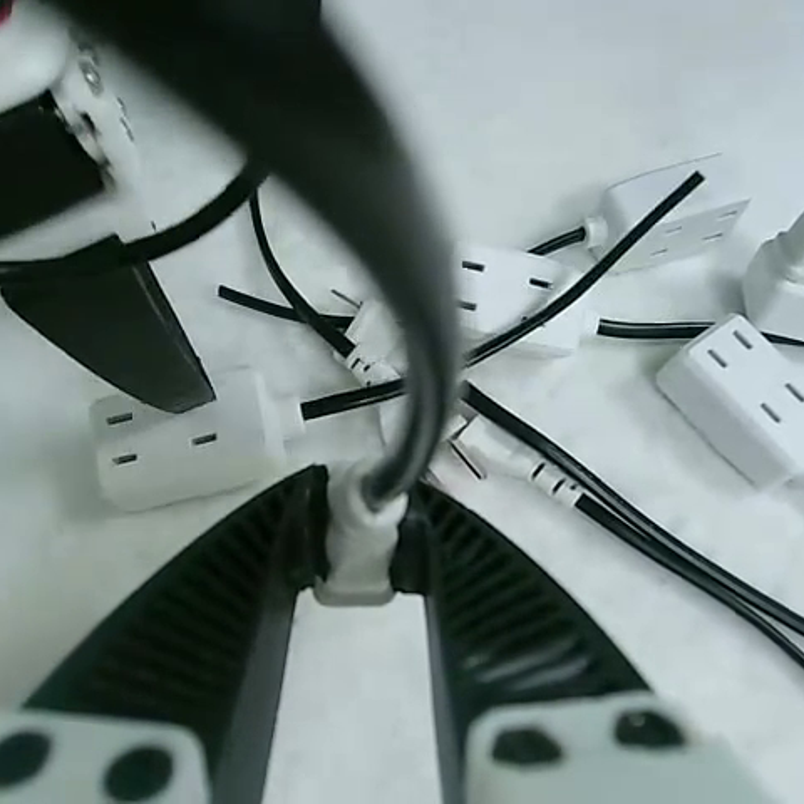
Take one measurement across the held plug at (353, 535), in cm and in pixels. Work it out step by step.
Real size ≈ 1.2 cm
Edges: (326, 532), (396, 542)
Apparent size = √((396 − 326)² + (542 − 532)²) = 71 px
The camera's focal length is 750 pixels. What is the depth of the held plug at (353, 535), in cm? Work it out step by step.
Distance = focal length × real size ÷ apparent size = 750 × 1.2 ÷ 71 = 12.7 cm
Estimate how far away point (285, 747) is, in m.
0.184
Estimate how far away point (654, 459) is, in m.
0.229
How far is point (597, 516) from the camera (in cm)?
21.2
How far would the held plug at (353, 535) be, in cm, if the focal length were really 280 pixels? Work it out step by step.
Distance = focal length × real size ÷ apparent size = 280 × 1.2 ÷ 71 = 4.7 cm
